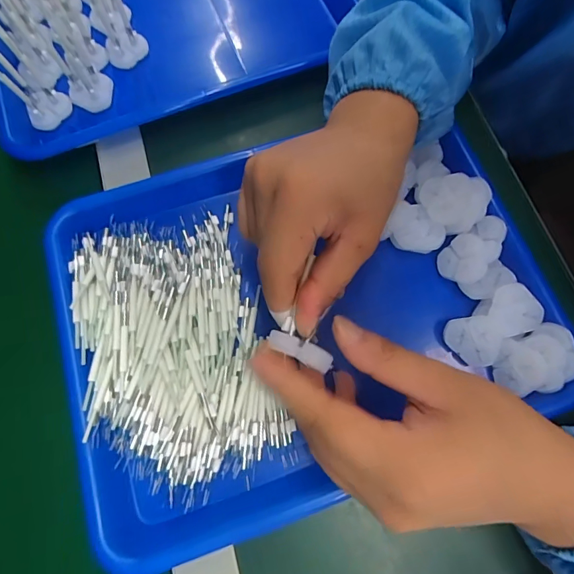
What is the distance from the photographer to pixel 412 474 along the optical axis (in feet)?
0.585

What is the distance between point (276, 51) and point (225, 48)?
48mm

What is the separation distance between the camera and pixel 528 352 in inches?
10.75

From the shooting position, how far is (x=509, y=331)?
28.0 centimetres

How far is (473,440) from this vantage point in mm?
185

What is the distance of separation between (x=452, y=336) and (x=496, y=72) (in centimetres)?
22.8

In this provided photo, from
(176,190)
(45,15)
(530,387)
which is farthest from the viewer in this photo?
(45,15)

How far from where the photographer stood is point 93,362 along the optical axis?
10.37 inches

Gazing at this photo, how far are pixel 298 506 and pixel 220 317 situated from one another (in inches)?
4.95

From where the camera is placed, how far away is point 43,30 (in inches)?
13.53

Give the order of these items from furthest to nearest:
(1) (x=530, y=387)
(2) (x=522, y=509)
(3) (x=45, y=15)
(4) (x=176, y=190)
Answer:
(3) (x=45, y=15) > (4) (x=176, y=190) > (1) (x=530, y=387) > (2) (x=522, y=509)

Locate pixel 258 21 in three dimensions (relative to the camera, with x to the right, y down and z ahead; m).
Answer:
(-0.029, -0.265, 0.372)

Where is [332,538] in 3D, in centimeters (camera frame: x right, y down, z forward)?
(3.3, 18.1, 30.8)

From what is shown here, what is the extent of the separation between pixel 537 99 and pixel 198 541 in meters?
0.377

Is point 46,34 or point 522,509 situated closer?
point 522,509

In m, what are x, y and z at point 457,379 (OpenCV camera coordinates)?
(0.086, 0.046, 0.208)

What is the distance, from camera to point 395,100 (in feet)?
0.775

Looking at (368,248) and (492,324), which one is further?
(492,324)

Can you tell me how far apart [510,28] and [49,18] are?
0.398 meters

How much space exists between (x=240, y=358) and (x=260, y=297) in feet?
0.154

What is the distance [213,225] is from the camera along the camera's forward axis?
308 mm

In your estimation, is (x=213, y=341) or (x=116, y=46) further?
(x=116, y=46)

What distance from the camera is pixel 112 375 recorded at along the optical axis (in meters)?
0.264
